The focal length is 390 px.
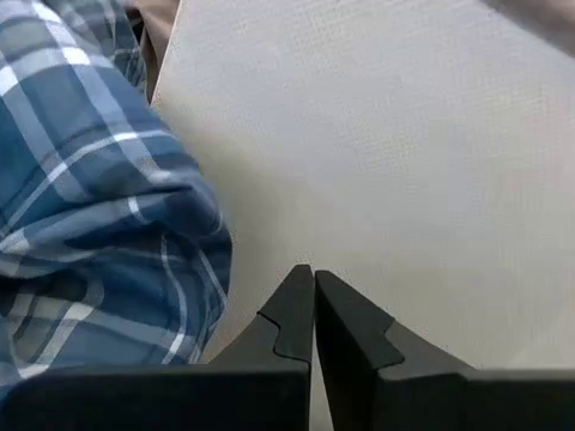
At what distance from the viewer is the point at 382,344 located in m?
0.065

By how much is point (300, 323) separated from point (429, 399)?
3.1 cm

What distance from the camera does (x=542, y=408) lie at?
3.6cm

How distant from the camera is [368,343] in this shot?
0.215ft

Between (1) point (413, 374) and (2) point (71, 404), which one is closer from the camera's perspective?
(2) point (71, 404)

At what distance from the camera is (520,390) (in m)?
0.036

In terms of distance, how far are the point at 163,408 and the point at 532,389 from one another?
3.4 centimetres

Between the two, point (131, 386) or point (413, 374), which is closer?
point (131, 386)

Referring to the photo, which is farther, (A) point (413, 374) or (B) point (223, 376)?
(A) point (413, 374)

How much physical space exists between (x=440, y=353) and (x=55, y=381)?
0.055 meters

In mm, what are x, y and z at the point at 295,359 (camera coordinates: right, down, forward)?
(1, 22, 59)

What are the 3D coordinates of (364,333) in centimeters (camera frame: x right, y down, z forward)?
(1.4, 2.1, 6.9)

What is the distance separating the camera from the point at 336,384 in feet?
0.263

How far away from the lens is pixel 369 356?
0.062 metres

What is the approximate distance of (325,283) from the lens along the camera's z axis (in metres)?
0.094

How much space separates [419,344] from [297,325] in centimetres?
2.1

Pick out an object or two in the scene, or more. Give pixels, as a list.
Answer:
- plaid [49, 205]

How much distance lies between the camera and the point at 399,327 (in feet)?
0.234
